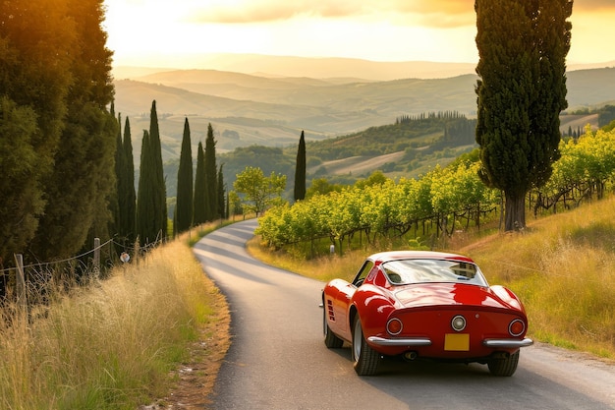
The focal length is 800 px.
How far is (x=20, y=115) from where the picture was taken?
59.5ft

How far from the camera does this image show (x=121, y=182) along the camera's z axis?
5822 centimetres

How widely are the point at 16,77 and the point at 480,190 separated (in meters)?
28.8

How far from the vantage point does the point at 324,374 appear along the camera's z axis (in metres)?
10.2

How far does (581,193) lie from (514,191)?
50.4 feet

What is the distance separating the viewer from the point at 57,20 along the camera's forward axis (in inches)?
810

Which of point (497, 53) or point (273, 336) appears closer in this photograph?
point (273, 336)

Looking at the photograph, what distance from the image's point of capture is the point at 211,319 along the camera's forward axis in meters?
18.2

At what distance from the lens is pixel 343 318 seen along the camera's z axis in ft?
36.9

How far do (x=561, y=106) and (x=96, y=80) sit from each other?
57.7ft

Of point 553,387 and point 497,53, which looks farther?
point 497,53

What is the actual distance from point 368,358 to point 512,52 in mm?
23756

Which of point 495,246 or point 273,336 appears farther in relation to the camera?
point 495,246

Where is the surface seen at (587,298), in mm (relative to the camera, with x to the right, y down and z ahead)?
(5132, 1708, 14617)

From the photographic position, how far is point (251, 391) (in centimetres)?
912

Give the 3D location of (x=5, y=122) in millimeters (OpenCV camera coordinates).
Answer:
(-6759, -1846, 17875)

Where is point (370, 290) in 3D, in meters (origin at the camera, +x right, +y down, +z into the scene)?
(0.81, 1.09, 10.22)

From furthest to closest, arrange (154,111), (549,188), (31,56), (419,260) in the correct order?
(154,111), (549,188), (31,56), (419,260)

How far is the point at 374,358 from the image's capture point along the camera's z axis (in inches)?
384

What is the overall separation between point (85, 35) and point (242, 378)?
20.7 meters

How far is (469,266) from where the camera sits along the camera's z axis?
1082 centimetres

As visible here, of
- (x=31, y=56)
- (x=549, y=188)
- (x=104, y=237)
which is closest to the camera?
(x=31, y=56)

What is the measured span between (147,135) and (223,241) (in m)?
14.6
